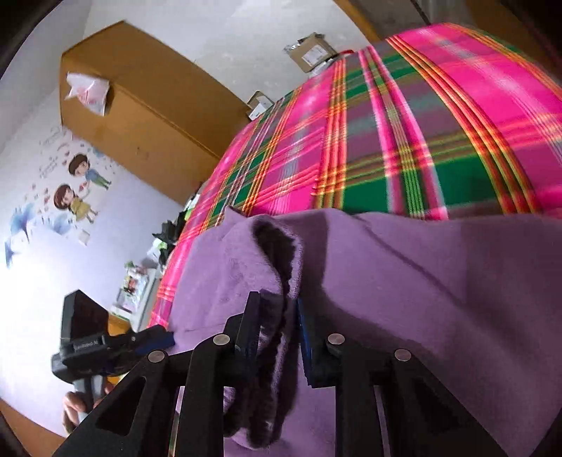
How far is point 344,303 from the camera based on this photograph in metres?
0.115

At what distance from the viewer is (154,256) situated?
1423mm

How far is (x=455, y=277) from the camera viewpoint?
76 millimetres

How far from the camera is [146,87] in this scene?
2.664ft

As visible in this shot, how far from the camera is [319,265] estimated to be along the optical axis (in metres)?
0.135

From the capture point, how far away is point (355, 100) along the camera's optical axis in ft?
0.747

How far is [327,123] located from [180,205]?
1.813 meters

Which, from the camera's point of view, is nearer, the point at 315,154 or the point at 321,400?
the point at 321,400

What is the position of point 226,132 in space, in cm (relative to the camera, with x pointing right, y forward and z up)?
(-33.3, 119.5, 67.7)

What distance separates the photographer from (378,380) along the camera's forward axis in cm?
6.0

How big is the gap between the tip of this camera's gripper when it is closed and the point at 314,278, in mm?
25

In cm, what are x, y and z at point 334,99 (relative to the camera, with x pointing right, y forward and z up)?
(8.3, 26.9, 21.6)

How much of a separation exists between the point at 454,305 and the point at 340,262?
2.83 inches

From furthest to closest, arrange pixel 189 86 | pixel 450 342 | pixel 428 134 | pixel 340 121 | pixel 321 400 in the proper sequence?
1. pixel 189 86
2. pixel 340 121
3. pixel 428 134
4. pixel 321 400
5. pixel 450 342

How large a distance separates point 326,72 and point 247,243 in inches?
18.66

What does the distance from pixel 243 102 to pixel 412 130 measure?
1.541 metres

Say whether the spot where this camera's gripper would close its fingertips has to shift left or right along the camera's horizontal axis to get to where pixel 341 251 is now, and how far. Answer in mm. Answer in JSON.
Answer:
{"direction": "right", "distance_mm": 36}

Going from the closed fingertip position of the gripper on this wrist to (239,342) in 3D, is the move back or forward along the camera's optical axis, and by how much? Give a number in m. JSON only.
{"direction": "back", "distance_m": 0.053}

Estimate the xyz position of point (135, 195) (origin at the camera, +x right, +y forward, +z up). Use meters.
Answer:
(-1.219, 1.488, 0.383)

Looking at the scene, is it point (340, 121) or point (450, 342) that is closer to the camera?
point (450, 342)

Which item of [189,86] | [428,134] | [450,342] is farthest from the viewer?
[189,86]

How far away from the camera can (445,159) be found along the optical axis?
0.358 ft

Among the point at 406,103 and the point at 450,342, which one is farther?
the point at 406,103

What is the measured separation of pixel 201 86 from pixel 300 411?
1575 mm

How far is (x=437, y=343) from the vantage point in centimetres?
7.1

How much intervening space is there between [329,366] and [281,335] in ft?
0.174

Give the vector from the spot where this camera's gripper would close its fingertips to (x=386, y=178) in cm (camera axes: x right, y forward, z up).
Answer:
(7.8, 1.3, 8.3)
